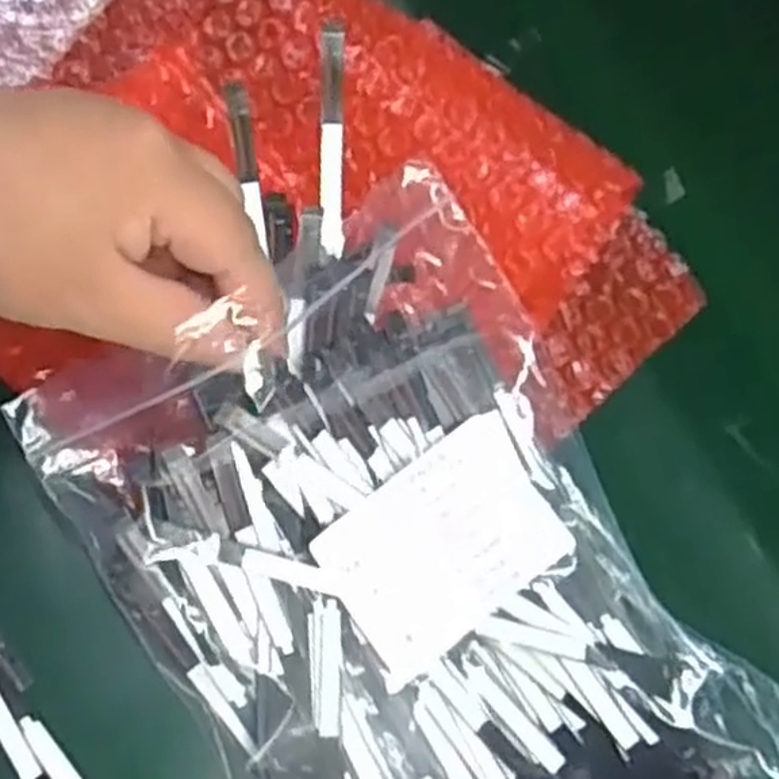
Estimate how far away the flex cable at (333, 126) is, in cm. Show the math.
Edge pixels: (332, 22), (332, 257)
Real span: about 7.0 cm
Span in pixels = 257 - 22 = 235 px
Focal length: about 950 px
Depth = focal length * real span / span in pixels = 950 * 7.0 / 235 = 28.3 cm
